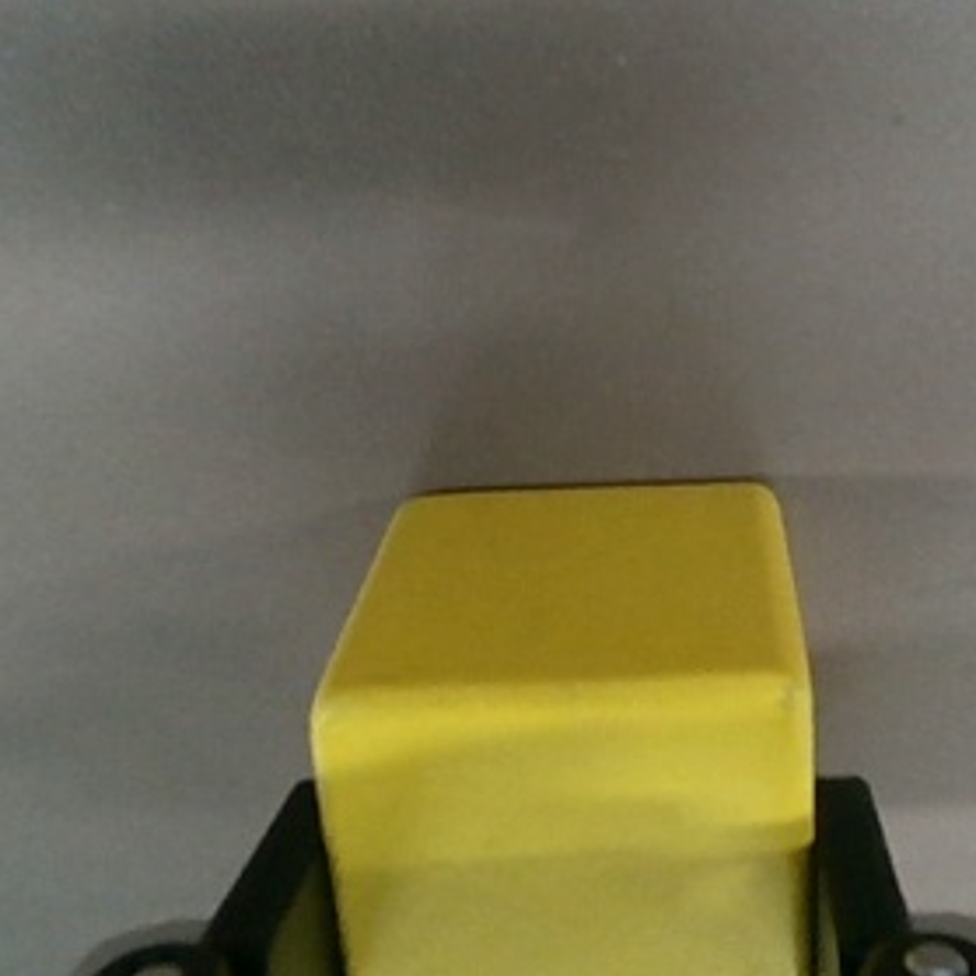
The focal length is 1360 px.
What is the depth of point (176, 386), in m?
0.169
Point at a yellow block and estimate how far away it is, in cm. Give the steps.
Location: (564, 750)
Edges: (318, 793), (814, 774)
Size in the image = √((814 - 318)² + (793 - 774)²) = 496 px
Real size ≈ 4.8 cm
Depth = focal length × real size / size in the image = 1360 × 4.8 / 496 = 13.2 cm
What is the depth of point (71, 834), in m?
0.190
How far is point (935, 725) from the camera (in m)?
0.182
